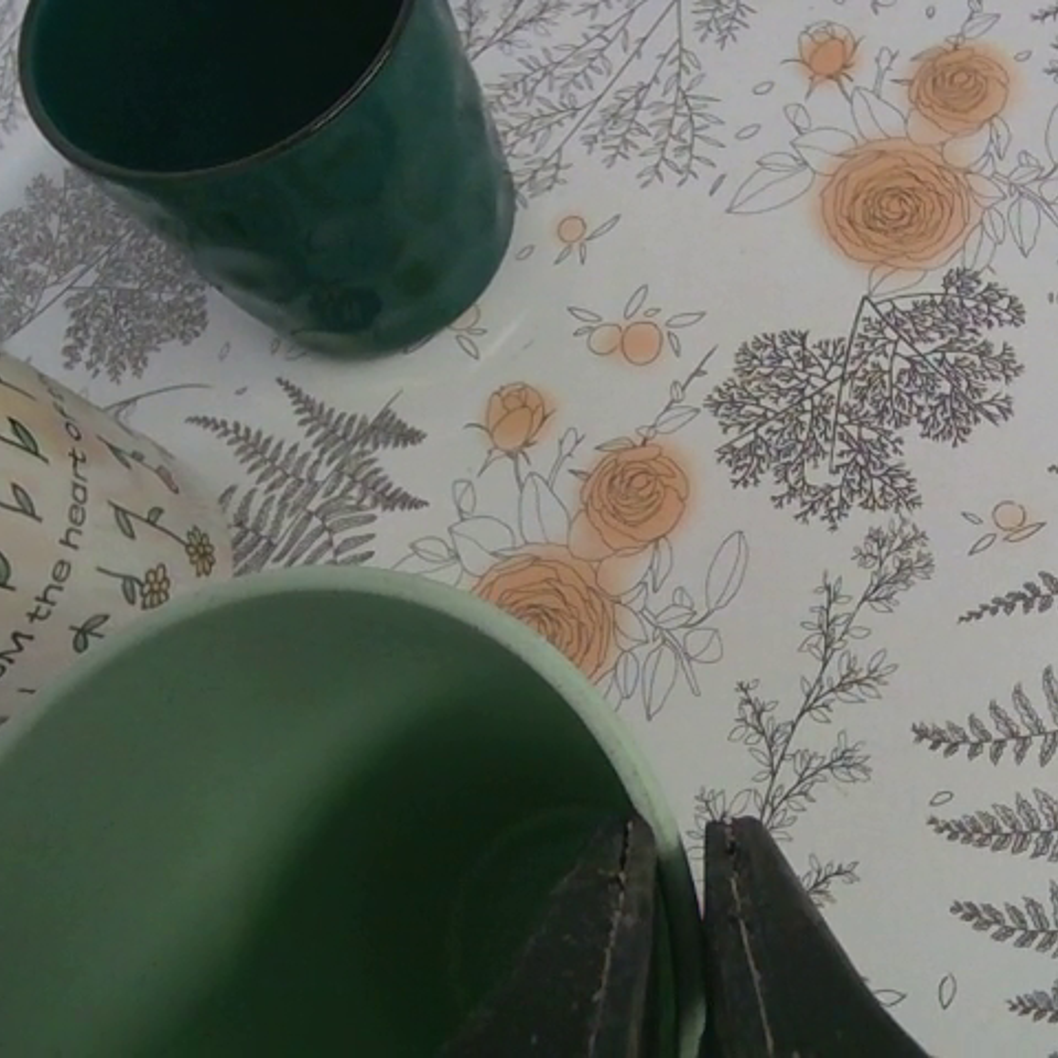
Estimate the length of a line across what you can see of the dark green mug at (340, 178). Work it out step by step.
Physical size ~ 9.8 cm
Opposite edges: (93, 178), (510, 178)
Apparent size = 510 - 93 = 417 px
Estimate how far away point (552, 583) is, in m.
0.237
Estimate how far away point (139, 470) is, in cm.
21.6
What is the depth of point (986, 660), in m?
0.217
